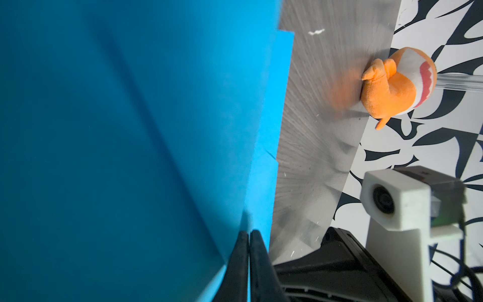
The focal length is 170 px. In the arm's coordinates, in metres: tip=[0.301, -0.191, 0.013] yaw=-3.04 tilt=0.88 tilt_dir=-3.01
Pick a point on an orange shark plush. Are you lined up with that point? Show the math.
Orange shark plush: pixel (400, 83)
Spot straight below the gripper: (239, 237)
Error right in the image ≈ 0.364 m
Error up in the image ≈ 0.051 m
Image right, in the arm's axes = (cos(yaw), sin(yaw)) = (cos(-3.04), sin(-3.04)) = (-0.995, -0.101)
Image up, in the arm's axes = (-sin(yaw), cos(yaw)) = (0.101, -0.995)
Move = error right × image right + error up × image up = 0.364 × (-0.995, -0.101) + 0.051 × (0.101, -0.995) = (-0.357, -0.088) m
New position = tip + move = (0.301, -0.191) + (-0.357, -0.088) = (-0.056, -0.279) m
Length of the move = √((-0.357)² + (-0.088)²) = 0.368 m
Lined up (within 0.02 m)? 0.368 ≥ 0.02, so no
